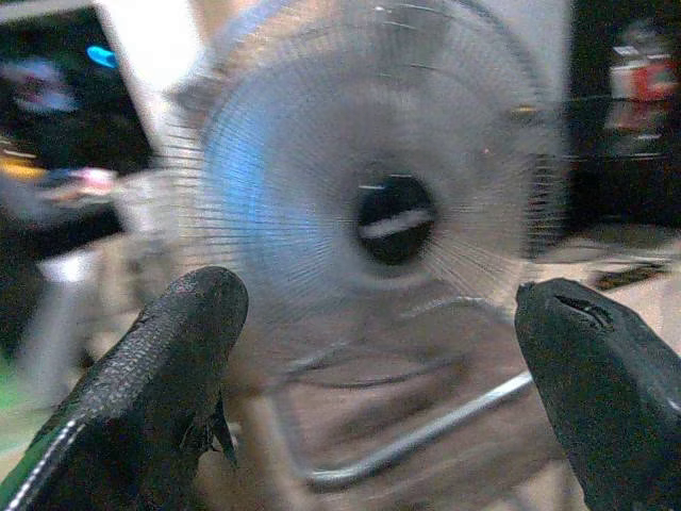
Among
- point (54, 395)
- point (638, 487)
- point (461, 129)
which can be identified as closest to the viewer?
point (638, 487)

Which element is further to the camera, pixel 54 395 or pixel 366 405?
pixel 366 405

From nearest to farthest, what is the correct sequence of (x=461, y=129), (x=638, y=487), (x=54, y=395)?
(x=638, y=487)
(x=54, y=395)
(x=461, y=129)

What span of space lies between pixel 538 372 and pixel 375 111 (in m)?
0.379

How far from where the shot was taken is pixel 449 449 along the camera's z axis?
0.552m

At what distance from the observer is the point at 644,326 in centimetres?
7.2

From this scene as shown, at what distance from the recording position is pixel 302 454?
56.9 centimetres

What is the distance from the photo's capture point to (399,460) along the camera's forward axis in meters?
0.537

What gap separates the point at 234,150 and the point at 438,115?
0.211 metres

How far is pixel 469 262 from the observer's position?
51.4 cm

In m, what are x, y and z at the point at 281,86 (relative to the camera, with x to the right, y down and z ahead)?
(-0.061, -0.162, 0.410)

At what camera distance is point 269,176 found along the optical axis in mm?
418

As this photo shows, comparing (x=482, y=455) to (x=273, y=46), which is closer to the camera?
(x=273, y=46)

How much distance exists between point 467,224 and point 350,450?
32.3 centimetres

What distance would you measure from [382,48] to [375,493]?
19.65 inches

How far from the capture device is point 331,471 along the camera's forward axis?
0.536 m

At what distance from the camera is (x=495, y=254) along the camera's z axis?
1.708 feet

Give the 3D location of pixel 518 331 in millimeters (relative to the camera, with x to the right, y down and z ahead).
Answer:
(40, 17, 99)

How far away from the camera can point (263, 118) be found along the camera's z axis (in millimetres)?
410

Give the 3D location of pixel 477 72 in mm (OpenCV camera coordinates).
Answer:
(136, -190, 444)

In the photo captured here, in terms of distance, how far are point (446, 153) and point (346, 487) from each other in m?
0.408

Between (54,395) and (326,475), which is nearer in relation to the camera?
(54,395)
